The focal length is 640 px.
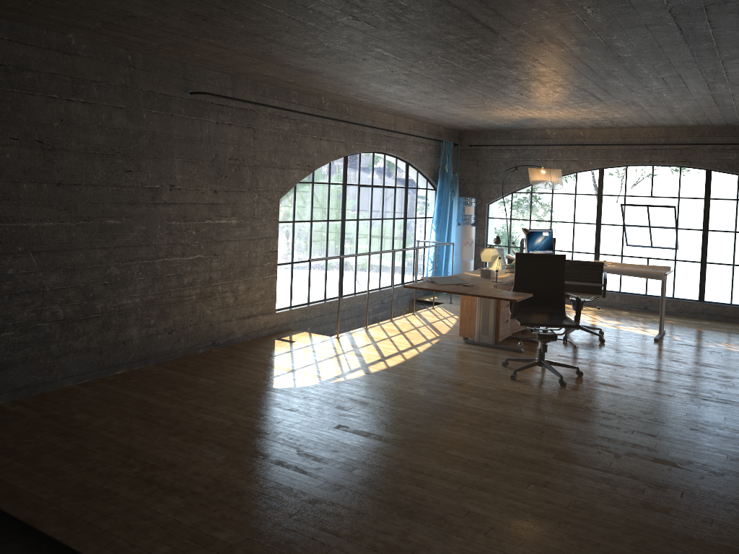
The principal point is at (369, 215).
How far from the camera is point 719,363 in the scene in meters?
6.04

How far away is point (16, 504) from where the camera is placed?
2.91 metres

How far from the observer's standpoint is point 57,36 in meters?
4.41

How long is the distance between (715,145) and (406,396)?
5.95 m

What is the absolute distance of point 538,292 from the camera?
18.4 ft

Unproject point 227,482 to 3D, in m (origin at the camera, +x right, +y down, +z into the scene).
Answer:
(-0.72, 1.35, 3.22)

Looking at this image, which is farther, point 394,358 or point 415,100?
point 415,100

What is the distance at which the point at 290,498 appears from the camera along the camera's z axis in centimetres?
307

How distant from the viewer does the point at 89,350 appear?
4750 millimetres

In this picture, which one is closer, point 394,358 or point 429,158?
point 394,358

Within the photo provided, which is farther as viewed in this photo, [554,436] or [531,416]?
[531,416]

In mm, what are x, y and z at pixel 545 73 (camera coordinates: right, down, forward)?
(1439, -1157, 5218)

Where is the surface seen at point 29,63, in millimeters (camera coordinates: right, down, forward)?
(-2271, -1015, 4252)

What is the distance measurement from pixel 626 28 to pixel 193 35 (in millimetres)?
2787

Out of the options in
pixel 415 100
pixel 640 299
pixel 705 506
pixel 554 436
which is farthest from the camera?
pixel 640 299

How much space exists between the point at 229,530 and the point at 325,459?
85cm

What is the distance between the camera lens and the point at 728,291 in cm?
1719

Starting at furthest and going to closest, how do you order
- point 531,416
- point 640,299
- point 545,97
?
point 640,299, point 545,97, point 531,416

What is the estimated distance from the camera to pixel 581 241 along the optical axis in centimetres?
2273

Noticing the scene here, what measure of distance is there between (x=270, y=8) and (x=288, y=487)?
102 inches

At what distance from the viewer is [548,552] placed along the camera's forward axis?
2.69 meters

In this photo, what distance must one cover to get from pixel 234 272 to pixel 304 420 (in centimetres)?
222

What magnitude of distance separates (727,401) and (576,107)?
3.41 m
